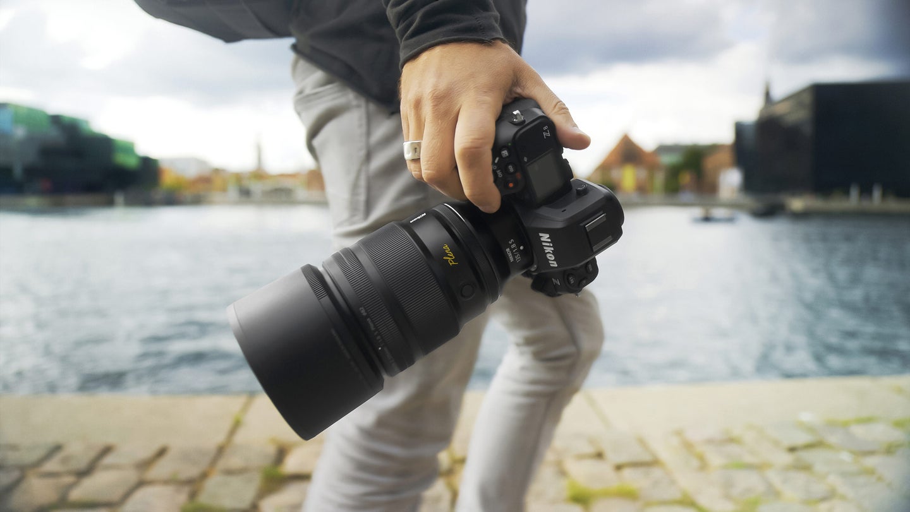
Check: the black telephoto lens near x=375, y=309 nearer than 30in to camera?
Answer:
Yes.
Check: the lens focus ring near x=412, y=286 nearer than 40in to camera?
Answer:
Yes.
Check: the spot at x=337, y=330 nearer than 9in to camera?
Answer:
No.
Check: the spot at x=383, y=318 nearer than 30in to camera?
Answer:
Yes.
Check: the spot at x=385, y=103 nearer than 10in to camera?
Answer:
No.
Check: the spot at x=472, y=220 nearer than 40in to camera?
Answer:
Yes.
